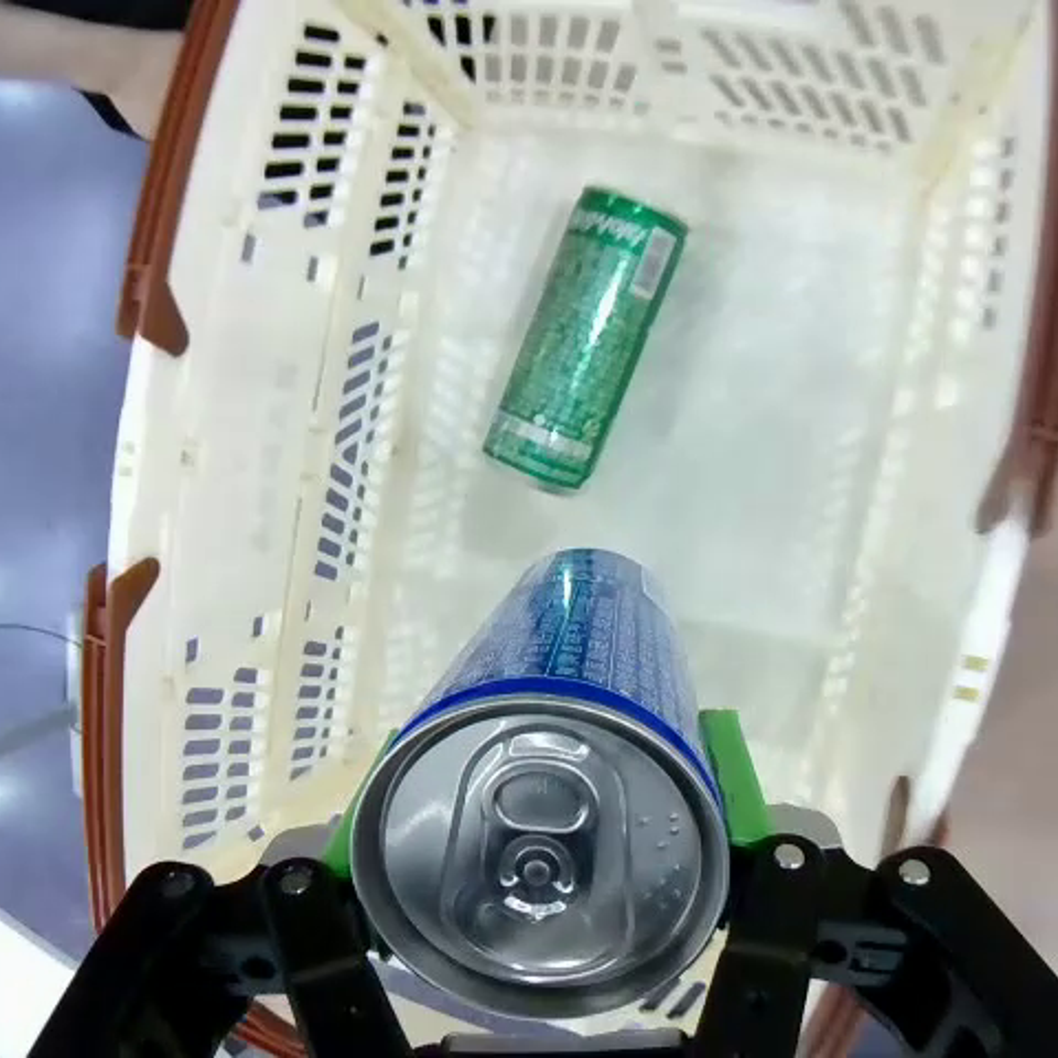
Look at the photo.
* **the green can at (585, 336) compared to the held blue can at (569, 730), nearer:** The held blue can
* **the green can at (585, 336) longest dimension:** 13 centimeters
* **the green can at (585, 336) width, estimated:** 5 centimeters
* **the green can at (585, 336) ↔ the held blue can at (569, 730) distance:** 25 centimeters
